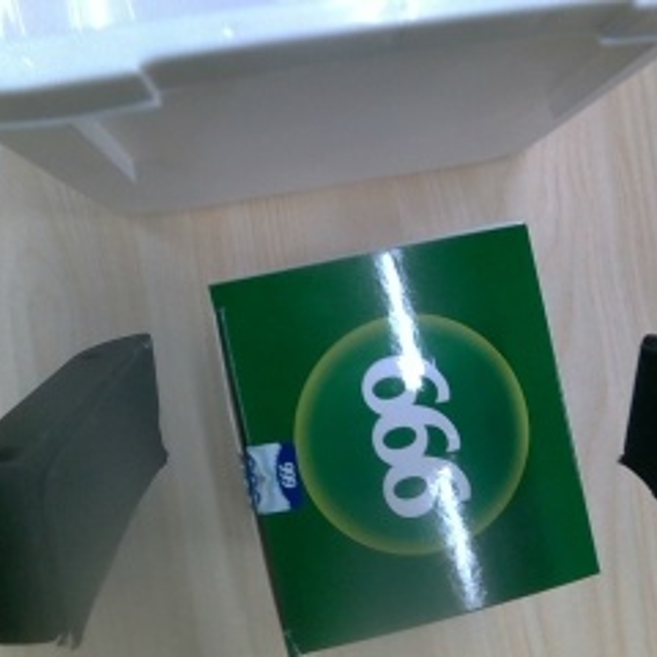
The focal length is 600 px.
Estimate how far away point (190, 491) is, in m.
0.20
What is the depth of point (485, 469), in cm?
13.5
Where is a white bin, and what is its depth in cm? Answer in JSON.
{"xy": [453, 99], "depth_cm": 13.3}
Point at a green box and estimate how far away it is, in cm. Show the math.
Location: (417, 488)
Opposite edges: (367, 256), (442, 618)
Apparent span = sqrt((442 - 367)^2 + (618 - 256)^2) = 370 px
Physical span: about 8.3 cm
Distance from the camera = focal length * physical span / apparent span = 600 * 8.3 / 370 = 13.5 cm
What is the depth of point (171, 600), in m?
0.20
